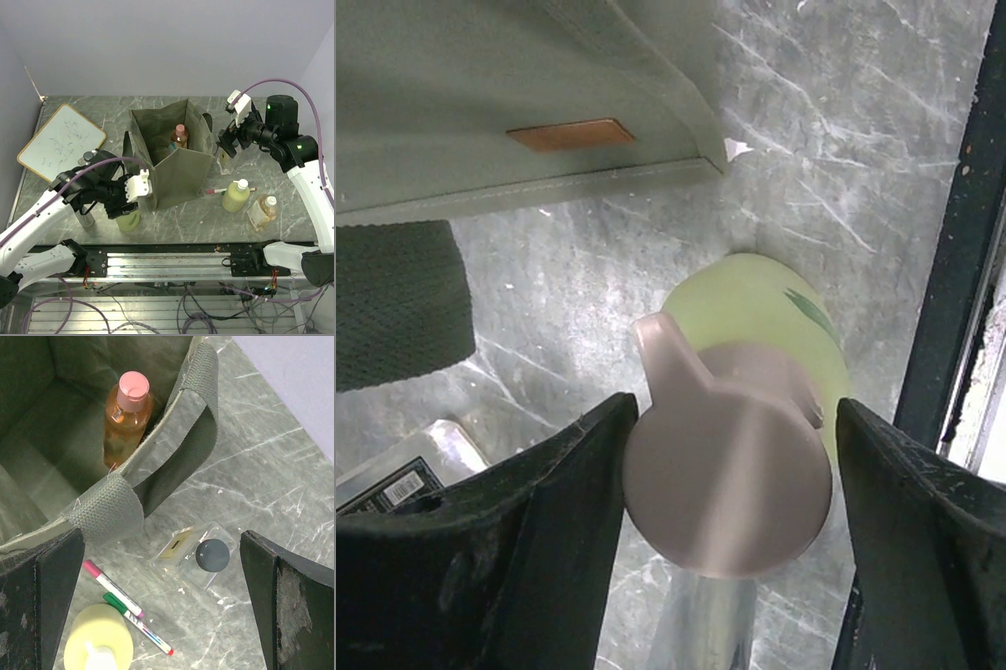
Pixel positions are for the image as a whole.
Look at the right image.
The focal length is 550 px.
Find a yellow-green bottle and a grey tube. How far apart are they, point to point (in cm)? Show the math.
Yellow-green bottle: pixel (763, 329), depth: about 16.1 cm
Grey tube: pixel (700, 622), depth: about 25.8 cm
Difference in the image plane: about 14.0 cm
Depth difference = 25.8 - 16.1 = 9.7 cm
Straight-line distance = sqrt(difference in the image plane^2 + depth difference^2) = sqrt(14.0^2 + 9.7^2) = 17.0 cm
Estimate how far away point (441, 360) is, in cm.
13.9
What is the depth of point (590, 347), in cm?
31.1
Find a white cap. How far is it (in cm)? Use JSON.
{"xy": [728, 475], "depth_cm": 12.0}
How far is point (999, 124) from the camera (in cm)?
27.6
